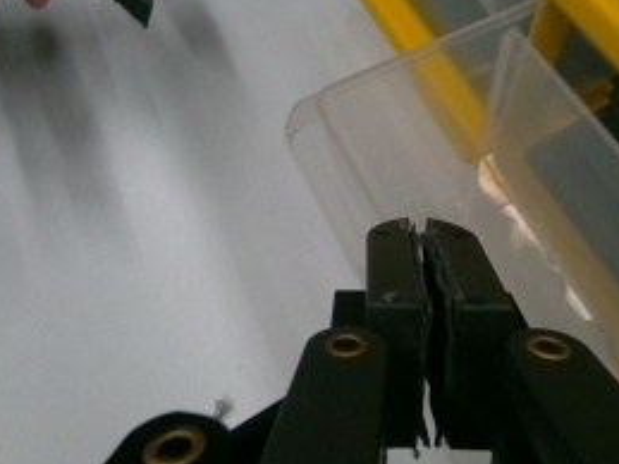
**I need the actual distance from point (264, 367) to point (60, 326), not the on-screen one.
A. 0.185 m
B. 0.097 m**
B.

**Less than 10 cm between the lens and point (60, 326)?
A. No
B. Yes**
A.

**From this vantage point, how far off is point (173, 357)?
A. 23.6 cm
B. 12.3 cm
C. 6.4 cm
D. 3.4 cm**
A.

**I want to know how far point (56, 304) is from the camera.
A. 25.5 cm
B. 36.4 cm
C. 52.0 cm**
A.

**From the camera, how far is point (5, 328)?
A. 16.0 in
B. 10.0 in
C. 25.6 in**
B.

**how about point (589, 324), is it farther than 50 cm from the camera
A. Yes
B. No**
B.

